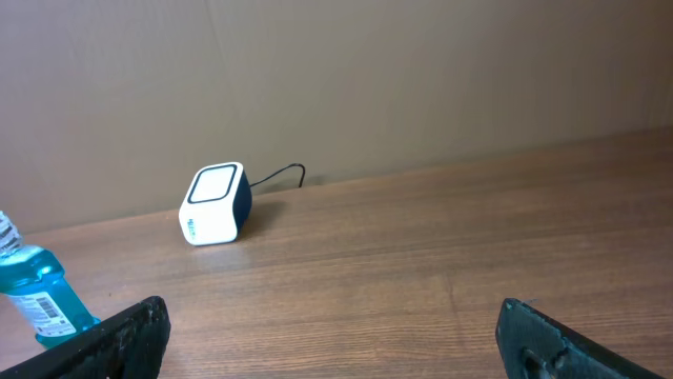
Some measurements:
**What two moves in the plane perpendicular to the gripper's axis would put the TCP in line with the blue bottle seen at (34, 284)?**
276 mm to the left, 138 mm down

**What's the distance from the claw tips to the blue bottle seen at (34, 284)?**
354 mm

